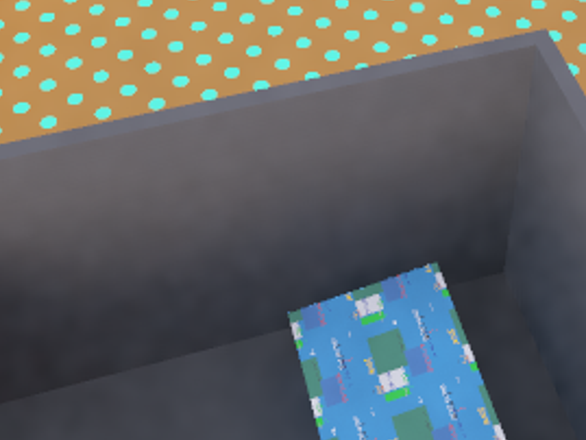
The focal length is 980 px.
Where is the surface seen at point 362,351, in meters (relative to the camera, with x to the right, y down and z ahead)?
(0.041, 0.076, 0.576)

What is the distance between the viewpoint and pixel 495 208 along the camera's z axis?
0.61 meters

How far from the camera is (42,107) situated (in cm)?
81.2

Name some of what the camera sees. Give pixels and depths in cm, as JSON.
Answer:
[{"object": "box", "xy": [410, 432], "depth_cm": 54.2}]

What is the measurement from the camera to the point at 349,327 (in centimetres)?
58.6

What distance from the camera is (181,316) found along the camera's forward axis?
62.6cm

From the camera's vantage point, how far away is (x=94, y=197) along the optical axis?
0.52 metres

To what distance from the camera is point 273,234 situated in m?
0.58

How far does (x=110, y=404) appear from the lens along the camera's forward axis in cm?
64.7

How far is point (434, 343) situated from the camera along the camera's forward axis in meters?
0.57

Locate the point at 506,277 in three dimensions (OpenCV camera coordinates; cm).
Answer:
(14.8, 4.0, 67.4)
